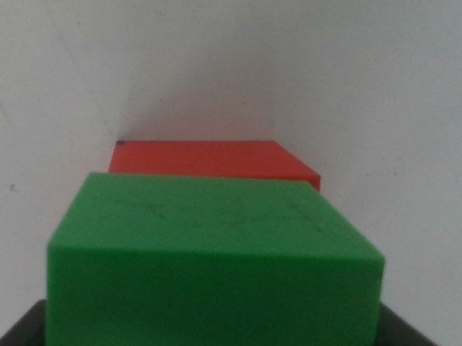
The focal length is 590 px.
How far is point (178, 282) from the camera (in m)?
0.094
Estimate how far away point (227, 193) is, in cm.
12.9
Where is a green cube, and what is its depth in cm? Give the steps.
Pixel: (215, 273)
Opposite edges: (48, 294), (377, 300)
Size in the image = √((377 − 48)² + (300 − 294)²) = 329 px
Actual size ≈ 5.4 cm
Distance from the camera = focal length × actual size / size in the image = 590 × 5.4 / 329 = 9.7 cm
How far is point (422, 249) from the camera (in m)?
0.190
